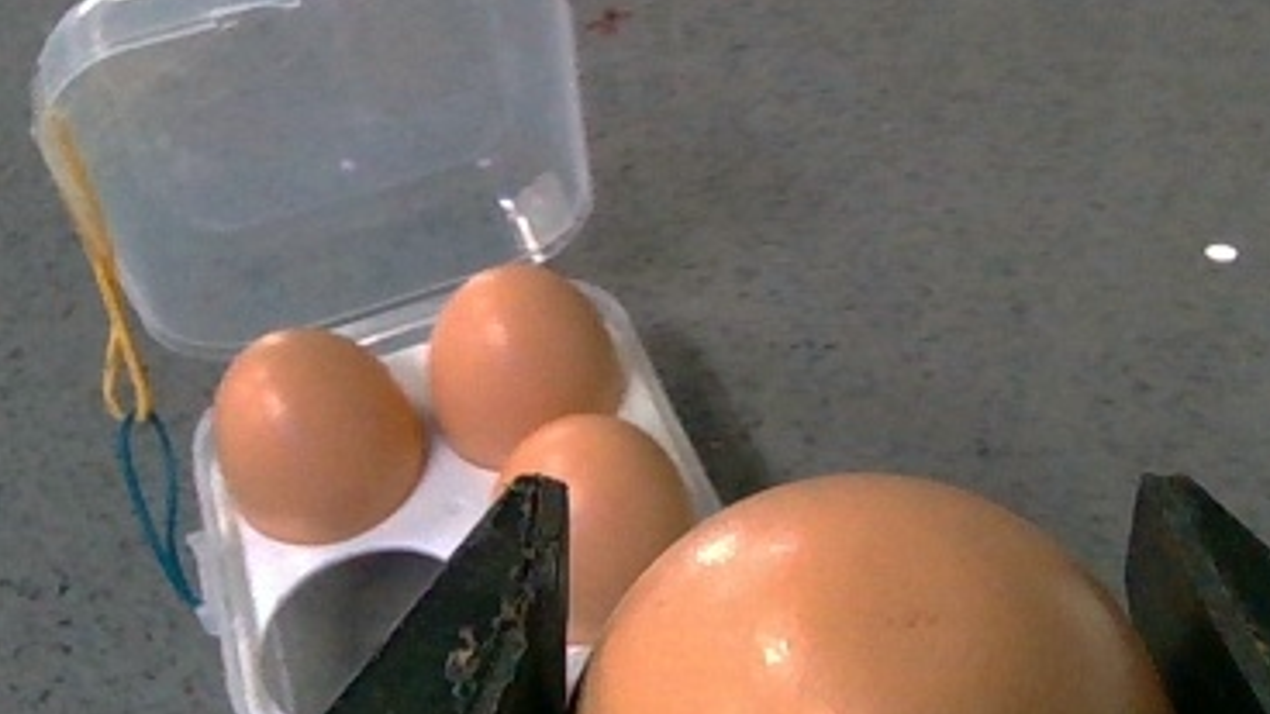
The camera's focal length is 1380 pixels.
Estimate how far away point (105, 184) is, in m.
0.26
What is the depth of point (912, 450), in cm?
32.7
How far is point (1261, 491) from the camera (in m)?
0.32
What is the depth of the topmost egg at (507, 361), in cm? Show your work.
True span ~ 3.9 cm
Edges: (432, 399), (599, 316)
Span in the image = sqrt((599 - 432)**2 + (399 - 316)**2) = 186 px
Depth = focal length * true span / span in the image = 1380 * 3.9 / 186 = 28.9 cm
